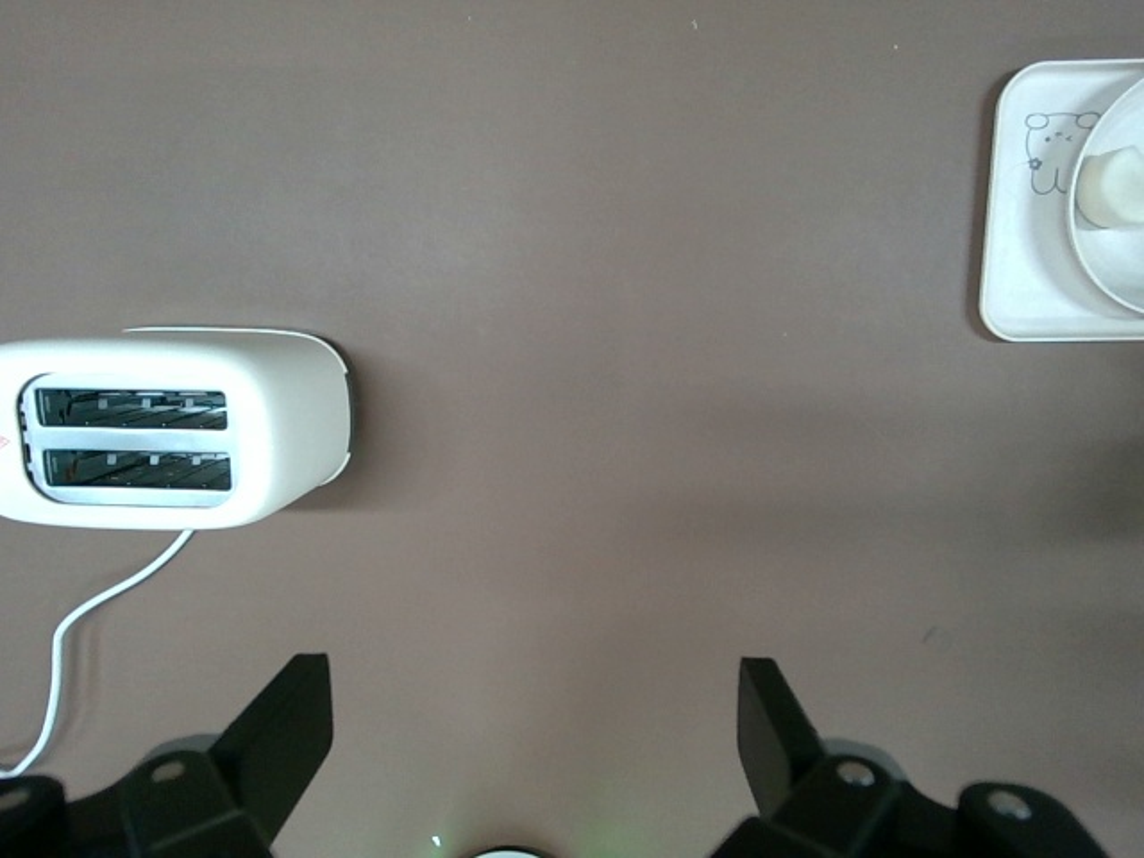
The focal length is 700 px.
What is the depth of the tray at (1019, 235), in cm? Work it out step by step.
Real span: about 22.3 cm
Opposite edges: (1061, 63), (1061, 340)
Span in pixels = 340 - 63 = 277 px
Distance = focal length * real span / span in pixels = 700 * 22.3 / 277 = 56.4 cm
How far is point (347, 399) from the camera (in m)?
0.595
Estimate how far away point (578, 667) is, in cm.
65.0
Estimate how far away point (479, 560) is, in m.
0.633
